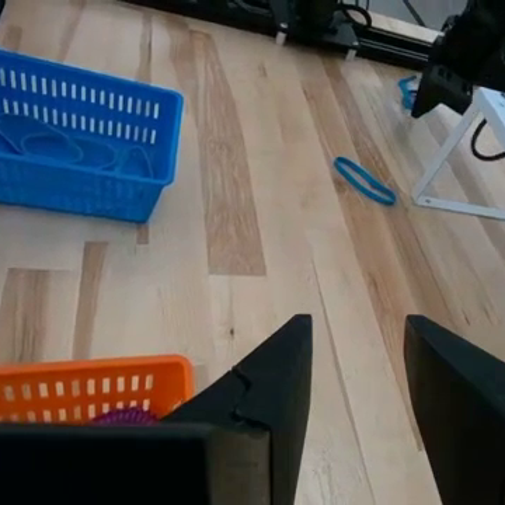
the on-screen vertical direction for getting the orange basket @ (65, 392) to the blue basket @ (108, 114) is up
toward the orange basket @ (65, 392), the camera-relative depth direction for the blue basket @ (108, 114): closer
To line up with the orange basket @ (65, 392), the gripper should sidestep left.
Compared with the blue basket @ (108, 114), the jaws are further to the right in the image.
